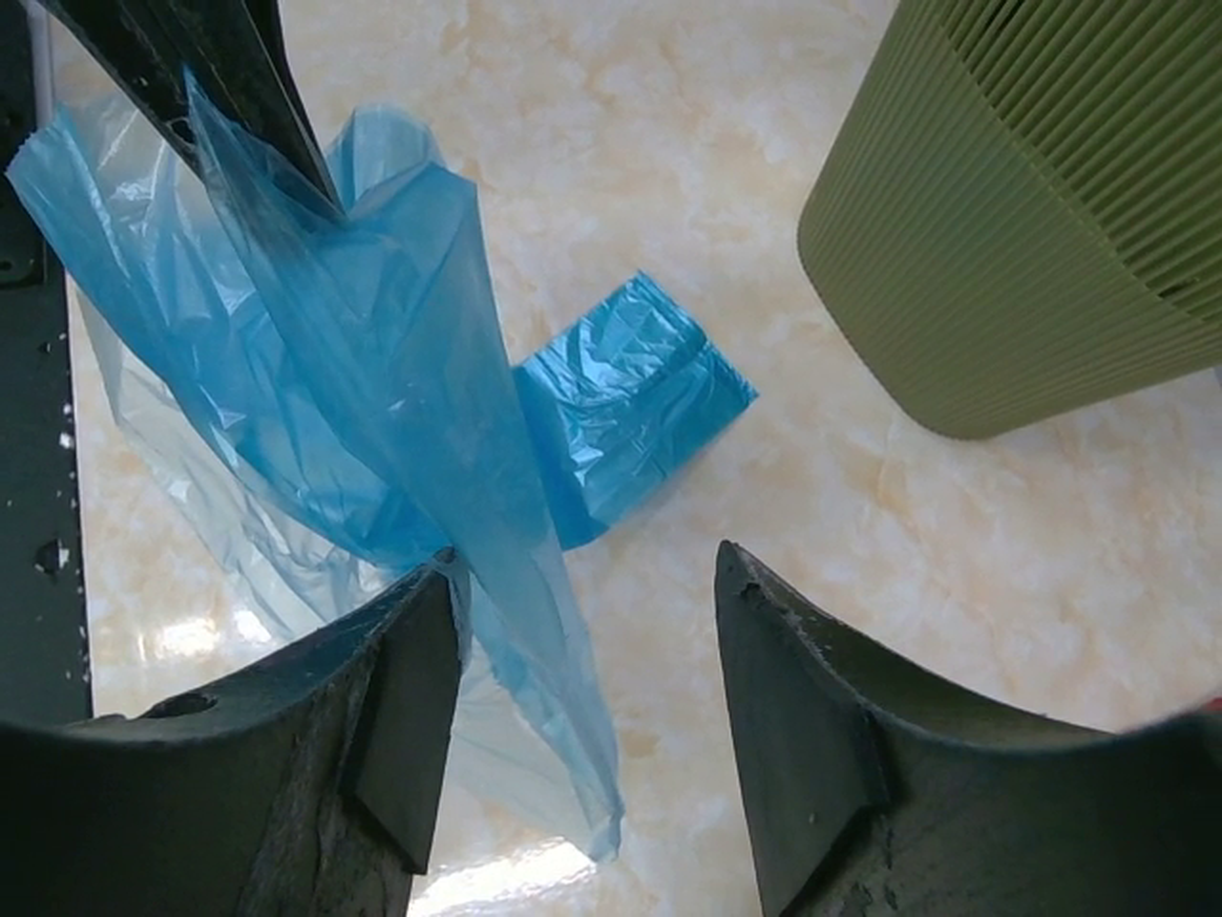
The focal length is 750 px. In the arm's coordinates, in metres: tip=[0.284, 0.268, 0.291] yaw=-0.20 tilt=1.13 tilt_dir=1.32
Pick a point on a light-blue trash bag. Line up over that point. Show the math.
Light-blue trash bag: pixel (329, 348)
Going straight down, the gripper lands at: (540, 624)
Offset right in the picture ~ -0.046 m
Offset up in the picture ~ 0.029 m
Picture right, in the arm's axes = (cos(yaw), sin(yaw)) = (cos(-0.20), sin(-0.20)) = (0.980, -0.199)
Picture up, in the arm's axes = (-sin(yaw), cos(yaw)) = (0.199, 0.980)
Move = offset right * picture right + offset up * picture up = -0.046 * (0.980, -0.199) + 0.029 * (0.199, 0.980) = (-0.039, 0.038) m
New position = tip + move = (0.284, 0.268) + (-0.039, 0.038) = (0.245, 0.306) m
Length of the move = sqrt((-0.039)**2 + 0.038**2) = 0.054 m
Lined up already (within 0.02 m)? 0.054 >= 0.02, so no
